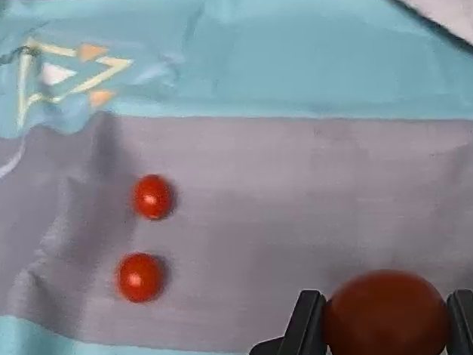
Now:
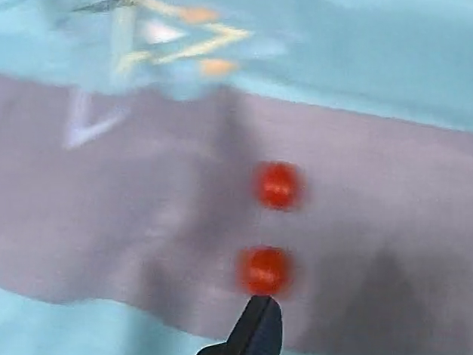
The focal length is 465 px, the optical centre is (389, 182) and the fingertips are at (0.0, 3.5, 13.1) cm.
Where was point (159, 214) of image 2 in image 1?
[44, 237]
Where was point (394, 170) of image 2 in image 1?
[267, 167]
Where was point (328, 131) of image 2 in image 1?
[201, 139]
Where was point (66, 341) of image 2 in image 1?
out of view
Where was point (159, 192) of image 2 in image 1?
[47, 218]
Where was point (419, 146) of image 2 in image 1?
[293, 140]
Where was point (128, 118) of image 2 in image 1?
[24, 156]
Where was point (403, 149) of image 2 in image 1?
[277, 145]
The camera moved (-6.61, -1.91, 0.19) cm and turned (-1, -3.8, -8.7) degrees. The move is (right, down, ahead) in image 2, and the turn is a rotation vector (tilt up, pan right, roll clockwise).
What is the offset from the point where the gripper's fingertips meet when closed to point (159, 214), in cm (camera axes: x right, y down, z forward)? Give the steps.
In image 1: (44, 237)
Lens distortion: too large to triangulate
Depth ≈ 22.8 cm
Right of the camera ≈ -12.4 cm
Down from the camera ≈ 1.7 cm
From the fingertips = (right, down, depth) - fingertips = (-12.4, 1.7, 22.8) - (0.0, 3.5, 13.1) = (-12.4, -1.8, 9.7) cm
Would the fingertips close on that exact spot? no
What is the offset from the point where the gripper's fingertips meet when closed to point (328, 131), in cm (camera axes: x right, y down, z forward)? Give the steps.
In image 1: (201, 139)
Lens distortion: too large to triangulate
Depth ≈ 30.8 cm
Right of the camera = (x - centre x) * depth / focal length = (328 - 389) * 30.8 / 465 = -4.0 cm
Down from the camera = (y - centre y) * depth / focal length = (131 - 182) * 30.8 / 465 = -3.4 cm
From the fingertips = (right, down, depth) - fingertips = (-4.0, -3.4, 30.8) - (0.0, 3.5, 13.1) = (-4.0, -6.9, 17.7) cm
Would the fingertips close on that exact spot? no
